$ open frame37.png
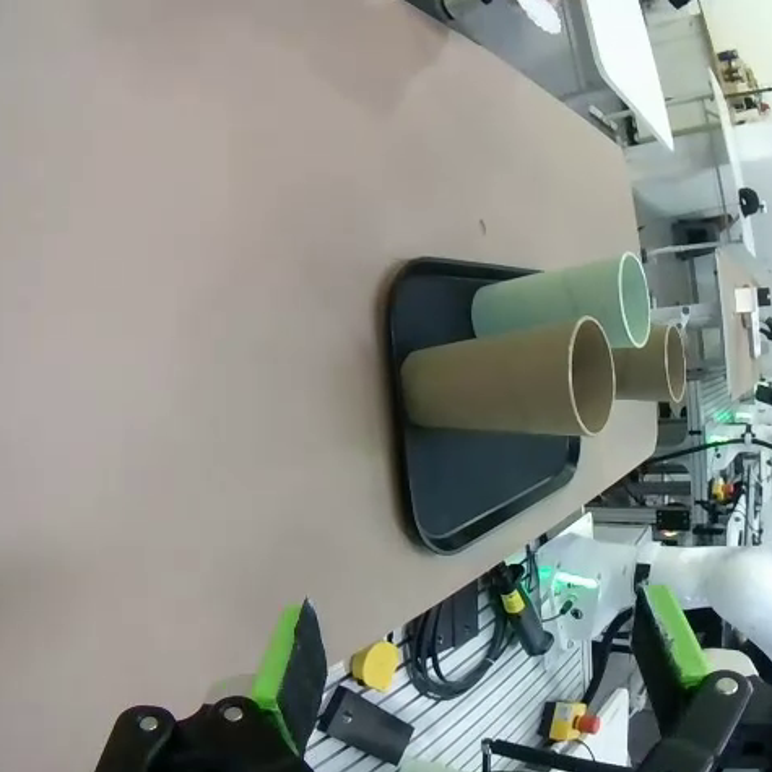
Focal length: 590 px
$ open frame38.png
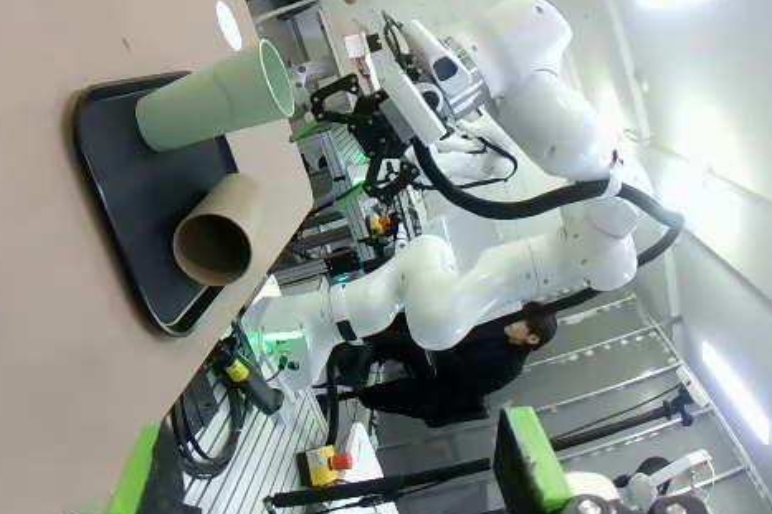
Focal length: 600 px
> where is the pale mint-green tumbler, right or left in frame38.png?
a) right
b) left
b
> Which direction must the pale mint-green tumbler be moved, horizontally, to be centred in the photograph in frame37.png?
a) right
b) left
b
